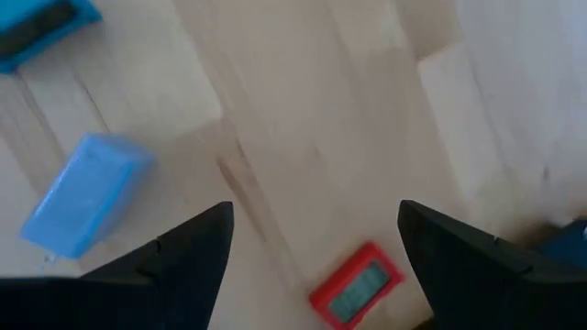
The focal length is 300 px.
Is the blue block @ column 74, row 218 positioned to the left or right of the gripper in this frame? Left
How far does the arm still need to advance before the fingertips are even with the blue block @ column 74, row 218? 2.4 centimeters
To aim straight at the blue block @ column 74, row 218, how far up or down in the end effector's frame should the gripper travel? 1.6 centimeters down
